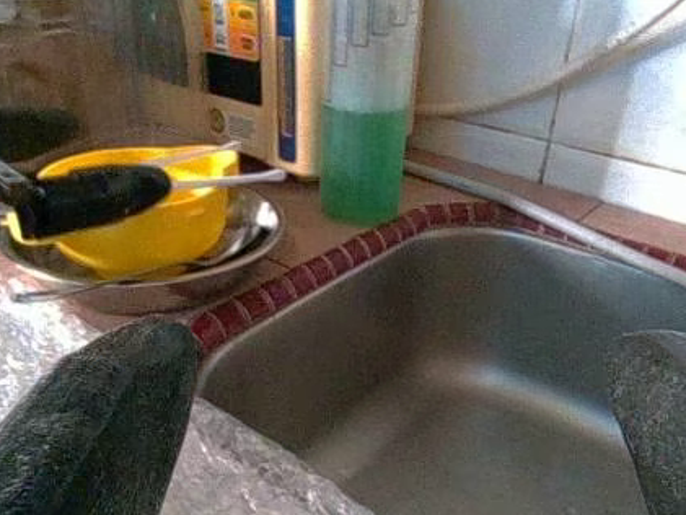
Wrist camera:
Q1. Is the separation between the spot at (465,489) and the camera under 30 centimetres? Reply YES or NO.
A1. NO

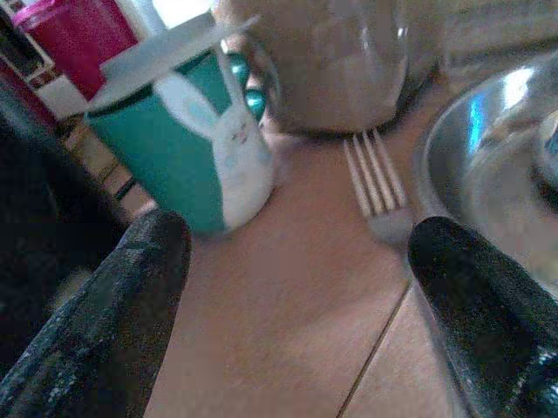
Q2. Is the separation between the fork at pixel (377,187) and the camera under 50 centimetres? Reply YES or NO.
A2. YES

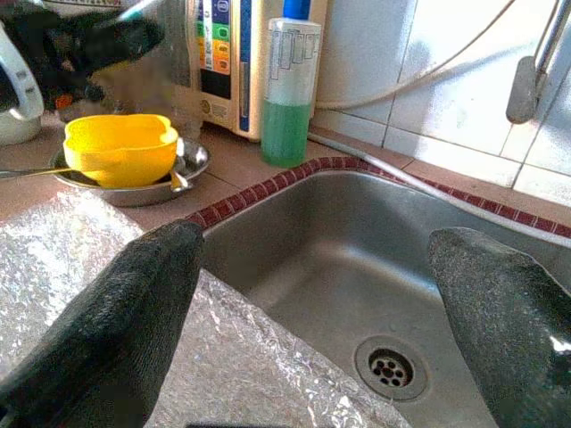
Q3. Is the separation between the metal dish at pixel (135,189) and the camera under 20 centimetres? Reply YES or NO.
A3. NO

